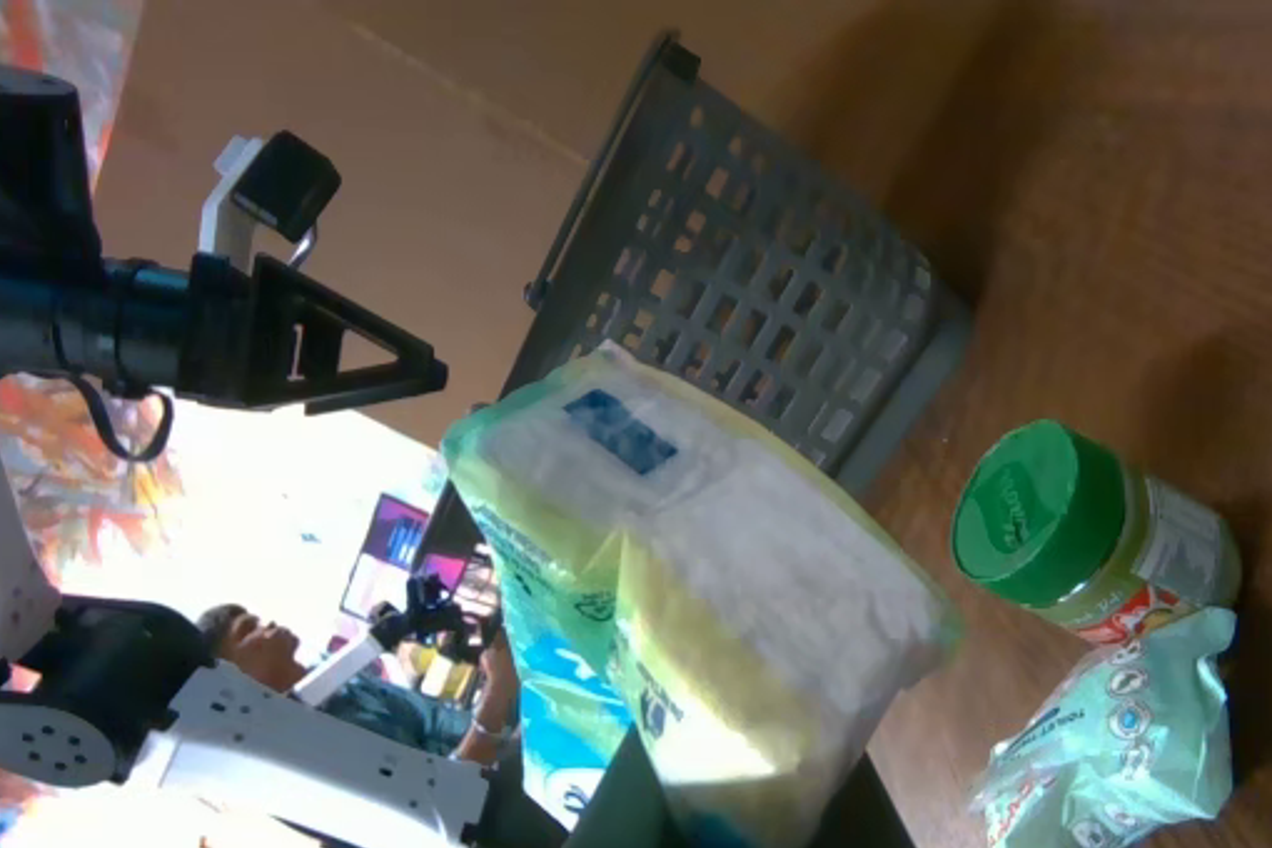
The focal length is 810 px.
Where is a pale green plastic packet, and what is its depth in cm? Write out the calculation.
Position in the image: (1108, 771)
Endpoints: (986, 816), (1226, 698)
Size in pixels = √((1226 - 986)² + (816 - 698)²) = 267 px
Physical size ≈ 9.4 cm
Distance = focal length × physical size / size in pixels = 810 × 9.4 / 267 = 28.5 cm
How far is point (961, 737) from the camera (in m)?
0.397
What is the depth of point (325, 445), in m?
2.589
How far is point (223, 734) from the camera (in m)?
0.466
